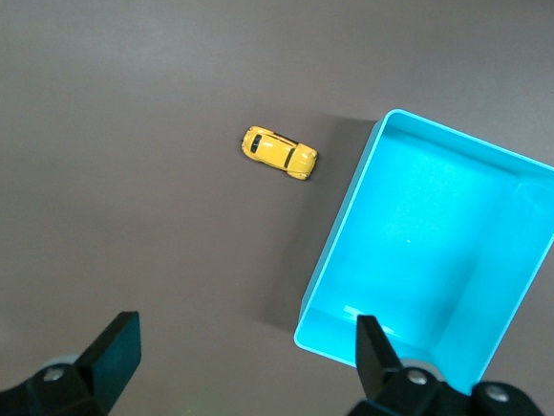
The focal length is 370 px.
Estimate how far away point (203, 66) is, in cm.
52.7
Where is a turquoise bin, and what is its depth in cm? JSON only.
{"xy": [450, 219], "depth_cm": 53.4}
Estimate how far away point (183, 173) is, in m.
0.552
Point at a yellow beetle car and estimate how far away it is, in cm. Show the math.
Location: (264, 145)
Opposite edges: (244, 136), (313, 167)
Size in the image = sqrt((313 - 244)**2 + (167 - 136)**2) = 76 px
Actual size ~ 10.7 cm
Distance = focal length * actual size / size in the image = 370 * 10.7 / 76 = 52.1 cm
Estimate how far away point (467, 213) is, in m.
0.531
